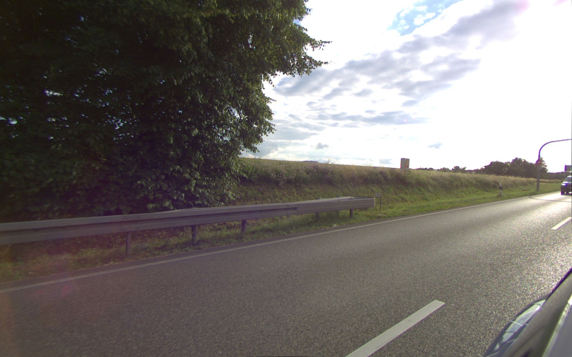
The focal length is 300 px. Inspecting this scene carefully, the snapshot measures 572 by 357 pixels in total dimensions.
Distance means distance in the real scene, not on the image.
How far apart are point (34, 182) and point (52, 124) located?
225 centimetres

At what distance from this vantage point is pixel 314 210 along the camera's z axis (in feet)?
28.3

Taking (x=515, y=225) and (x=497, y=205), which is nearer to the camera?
(x=515, y=225)

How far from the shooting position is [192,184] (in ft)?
28.2

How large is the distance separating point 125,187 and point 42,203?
1.73 m

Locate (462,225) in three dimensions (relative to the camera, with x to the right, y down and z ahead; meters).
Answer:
(5.36, 1.44, 8.79)

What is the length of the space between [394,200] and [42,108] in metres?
15.9

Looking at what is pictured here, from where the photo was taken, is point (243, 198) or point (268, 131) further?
point (243, 198)

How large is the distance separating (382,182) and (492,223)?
9606 mm

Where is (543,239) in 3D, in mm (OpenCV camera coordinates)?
(6170, 1455, 6970)

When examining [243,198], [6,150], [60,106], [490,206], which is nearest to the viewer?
[6,150]

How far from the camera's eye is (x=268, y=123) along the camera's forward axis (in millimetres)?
10826

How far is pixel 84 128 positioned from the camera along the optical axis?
6997mm

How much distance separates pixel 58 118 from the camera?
24.8ft

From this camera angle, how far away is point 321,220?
9421mm

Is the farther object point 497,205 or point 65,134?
point 497,205

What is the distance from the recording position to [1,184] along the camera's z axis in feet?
18.8

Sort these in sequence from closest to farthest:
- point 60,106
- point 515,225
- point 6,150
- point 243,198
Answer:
1. point 6,150
2. point 60,106
3. point 515,225
4. point 243,198

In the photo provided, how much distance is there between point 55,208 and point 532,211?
1670 cm

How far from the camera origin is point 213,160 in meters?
9.47

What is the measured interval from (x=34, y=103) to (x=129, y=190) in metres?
2.75

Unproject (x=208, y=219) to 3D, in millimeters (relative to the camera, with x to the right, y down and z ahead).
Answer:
(-1591, 921, 6436)

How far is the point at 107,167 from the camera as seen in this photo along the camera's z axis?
26.6 feet
